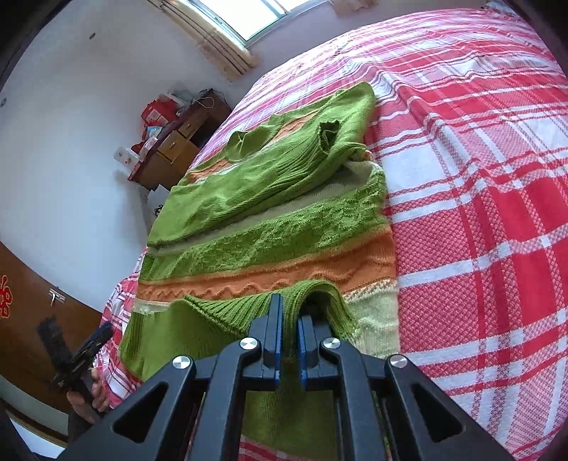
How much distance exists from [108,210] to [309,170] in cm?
205.1

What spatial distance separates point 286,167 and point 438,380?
205 mm

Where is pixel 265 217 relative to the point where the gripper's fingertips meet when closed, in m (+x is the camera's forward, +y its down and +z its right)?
(0.070, -0.061, -0.021)

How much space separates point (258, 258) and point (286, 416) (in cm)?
11.7

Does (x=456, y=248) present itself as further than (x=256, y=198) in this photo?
No

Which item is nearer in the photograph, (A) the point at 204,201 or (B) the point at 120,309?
(A) the point at 204,201

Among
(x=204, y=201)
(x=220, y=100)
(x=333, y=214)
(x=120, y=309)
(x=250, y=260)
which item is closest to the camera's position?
(x=333, y=214)

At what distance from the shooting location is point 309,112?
28.1 cm

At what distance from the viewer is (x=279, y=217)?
0.183m

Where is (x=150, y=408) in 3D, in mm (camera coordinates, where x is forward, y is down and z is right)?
(47, 56, -46)

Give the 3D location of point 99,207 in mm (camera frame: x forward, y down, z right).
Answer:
(1370, -319, -1631)

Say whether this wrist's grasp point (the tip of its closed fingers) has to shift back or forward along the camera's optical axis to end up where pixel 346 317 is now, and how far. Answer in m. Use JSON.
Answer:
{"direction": "back", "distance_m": 0.026}

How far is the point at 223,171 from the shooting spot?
36.5 centimetres

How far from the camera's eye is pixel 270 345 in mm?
80

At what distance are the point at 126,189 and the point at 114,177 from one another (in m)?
0.182

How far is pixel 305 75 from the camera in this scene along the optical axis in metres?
0.470

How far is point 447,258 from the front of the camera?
3.64 inches

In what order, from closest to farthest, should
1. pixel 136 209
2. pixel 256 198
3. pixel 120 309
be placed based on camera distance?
1. pixel 256 198
2. pixel 120 309
3. pixel 136 209

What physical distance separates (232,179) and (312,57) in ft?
2.378

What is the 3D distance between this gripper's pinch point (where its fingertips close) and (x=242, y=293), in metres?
0.054

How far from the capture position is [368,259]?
0.116m

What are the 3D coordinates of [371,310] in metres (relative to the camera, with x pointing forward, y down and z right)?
(0.101, 0.033, 0.043)

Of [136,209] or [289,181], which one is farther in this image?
[136,209]

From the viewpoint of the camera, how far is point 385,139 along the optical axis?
16.4 centimetres

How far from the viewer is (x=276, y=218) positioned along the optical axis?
0.185 m

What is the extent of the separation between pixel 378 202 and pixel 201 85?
2622 mm

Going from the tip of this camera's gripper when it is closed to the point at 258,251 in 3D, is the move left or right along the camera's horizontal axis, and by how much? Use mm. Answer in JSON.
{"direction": "left", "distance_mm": 23}
